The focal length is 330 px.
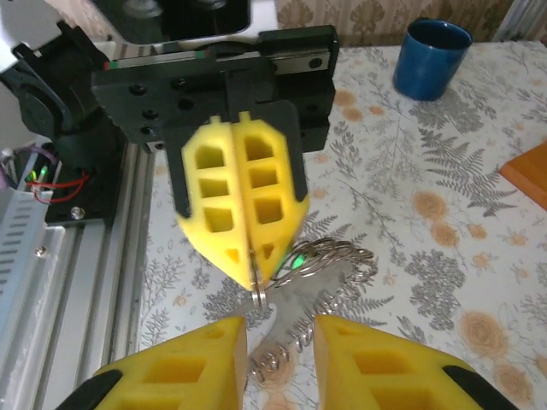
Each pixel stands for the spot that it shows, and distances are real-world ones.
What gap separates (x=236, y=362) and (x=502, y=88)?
64.2cm

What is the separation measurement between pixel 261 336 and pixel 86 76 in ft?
0.957

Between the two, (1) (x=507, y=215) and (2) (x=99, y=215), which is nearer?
(2) (x=99, y=215)

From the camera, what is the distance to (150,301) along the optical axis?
1.021 ft

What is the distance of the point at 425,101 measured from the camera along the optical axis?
20.10 inches

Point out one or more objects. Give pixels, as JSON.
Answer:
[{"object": "green key", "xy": [295, 262]}]

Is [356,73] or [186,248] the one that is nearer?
[186,248]

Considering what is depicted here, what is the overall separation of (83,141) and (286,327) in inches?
11.04

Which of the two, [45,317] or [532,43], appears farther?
[532,43]

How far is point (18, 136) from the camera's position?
0.430m

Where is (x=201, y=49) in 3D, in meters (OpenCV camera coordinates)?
(-0.032, -0.066, 0.141)

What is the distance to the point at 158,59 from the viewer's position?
13.6 centimetres

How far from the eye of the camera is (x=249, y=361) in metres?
0.283

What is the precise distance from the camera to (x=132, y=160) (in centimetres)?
41.8

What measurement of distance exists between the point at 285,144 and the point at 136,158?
0.348 meters

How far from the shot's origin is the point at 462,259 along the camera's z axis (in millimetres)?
348

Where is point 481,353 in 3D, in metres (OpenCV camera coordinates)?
(0.182, 0.132, 0.292)

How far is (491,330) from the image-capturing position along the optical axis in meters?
0.305
